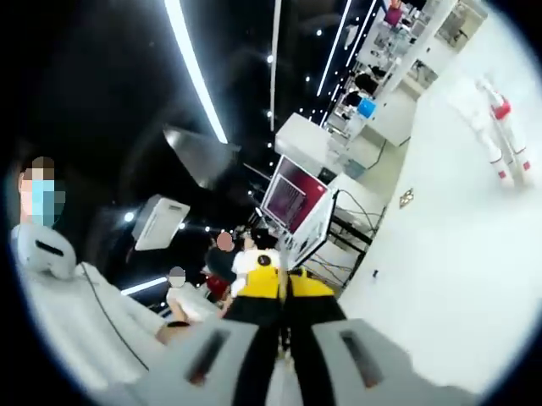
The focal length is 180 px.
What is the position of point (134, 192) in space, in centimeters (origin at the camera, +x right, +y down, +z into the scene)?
(-211.0, -8.7, 184.1)

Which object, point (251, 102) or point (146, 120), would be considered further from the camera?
point (251, 102)

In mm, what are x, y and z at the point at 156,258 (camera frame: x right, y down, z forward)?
(-2729, 1284, 2915)

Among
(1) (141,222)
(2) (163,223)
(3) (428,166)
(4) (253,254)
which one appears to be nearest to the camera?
(4) (253,254)

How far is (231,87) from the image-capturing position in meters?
2.441

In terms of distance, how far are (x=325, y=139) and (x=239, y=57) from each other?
305.7 centimetres

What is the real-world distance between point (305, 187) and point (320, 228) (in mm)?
235

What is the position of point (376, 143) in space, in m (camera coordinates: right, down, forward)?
(2.015, -1.202, 3.349)

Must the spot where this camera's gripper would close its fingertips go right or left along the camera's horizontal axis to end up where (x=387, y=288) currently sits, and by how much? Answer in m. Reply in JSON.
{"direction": "right", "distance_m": 0.226}

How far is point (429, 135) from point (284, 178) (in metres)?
0.629

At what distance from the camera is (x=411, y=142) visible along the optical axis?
60.6 cm

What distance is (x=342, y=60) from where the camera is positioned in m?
4.354

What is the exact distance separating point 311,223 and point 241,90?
3.000 metres

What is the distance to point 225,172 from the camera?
0.702m

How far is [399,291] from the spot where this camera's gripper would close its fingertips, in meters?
0.306

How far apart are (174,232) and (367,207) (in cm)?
300.9

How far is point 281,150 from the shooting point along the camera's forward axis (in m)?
5.070

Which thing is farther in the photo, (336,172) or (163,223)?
(336,172)

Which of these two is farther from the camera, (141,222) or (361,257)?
(141,222)

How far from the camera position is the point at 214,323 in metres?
0.057

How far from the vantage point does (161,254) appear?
3042mm

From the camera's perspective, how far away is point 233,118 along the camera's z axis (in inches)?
120.18

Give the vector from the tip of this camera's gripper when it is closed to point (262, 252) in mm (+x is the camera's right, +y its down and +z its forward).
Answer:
(-44, 30, 144)

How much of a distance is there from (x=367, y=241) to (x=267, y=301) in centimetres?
85.5

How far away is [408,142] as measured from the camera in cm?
226.0

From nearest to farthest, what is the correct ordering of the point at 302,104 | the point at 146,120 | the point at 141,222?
the point at 146,120 → the point at 141,222 → the point at 302,104

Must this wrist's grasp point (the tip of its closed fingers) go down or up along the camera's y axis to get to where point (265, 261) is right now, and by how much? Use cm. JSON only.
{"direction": "down", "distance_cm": 4.1}
